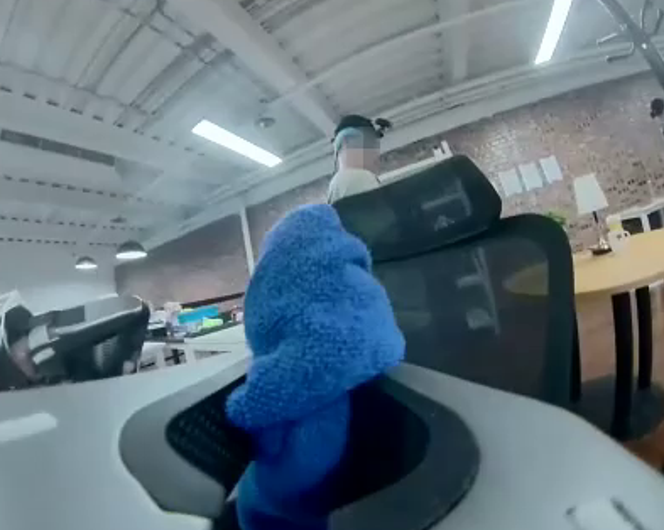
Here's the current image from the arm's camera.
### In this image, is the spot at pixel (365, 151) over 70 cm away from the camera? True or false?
true

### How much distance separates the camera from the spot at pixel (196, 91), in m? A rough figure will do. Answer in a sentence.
From where the picture was taken, the spot at pixel (196, 91) is about 1.89 m away.

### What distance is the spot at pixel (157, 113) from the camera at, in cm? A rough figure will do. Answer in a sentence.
The spot at pixel (157, 113) is at a depth of 199 cm.

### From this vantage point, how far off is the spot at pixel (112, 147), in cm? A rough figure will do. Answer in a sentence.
From where the picture was taken, the spot at pixel (112, 147) is about 191 cm away.

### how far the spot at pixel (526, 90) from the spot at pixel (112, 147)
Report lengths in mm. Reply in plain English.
Straight-line distance, the spot at pixel (526, 90) to the spot at pixel (112, 147): 4662 mm.

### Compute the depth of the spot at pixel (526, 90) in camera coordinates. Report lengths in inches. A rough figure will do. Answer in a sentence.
From where the picture was taken, the spot at pixel (526, 90) is about 86 in away.

